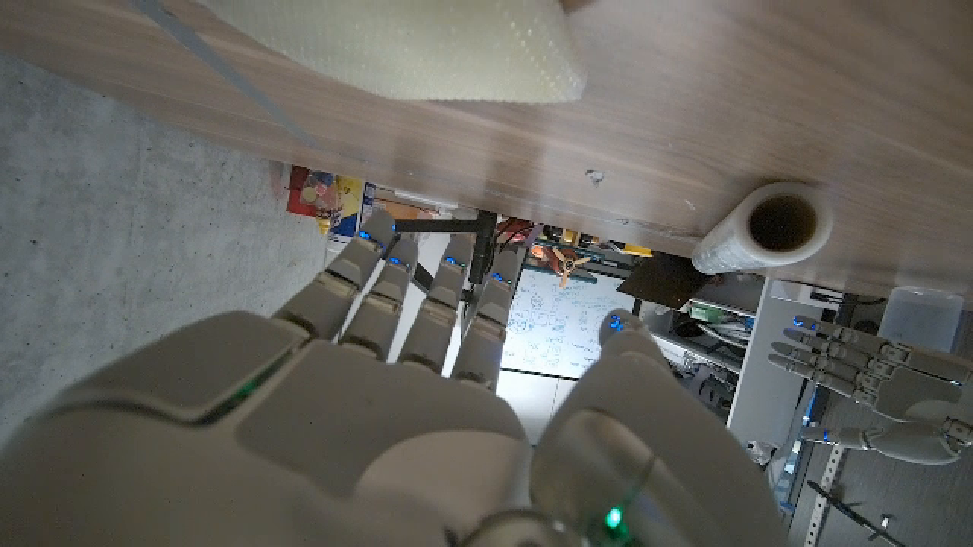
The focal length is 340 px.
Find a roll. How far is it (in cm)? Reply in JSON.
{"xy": [776, 230], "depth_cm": 24.0}
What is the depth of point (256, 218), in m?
0.821
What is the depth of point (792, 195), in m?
0.197
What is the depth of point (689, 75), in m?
0.120
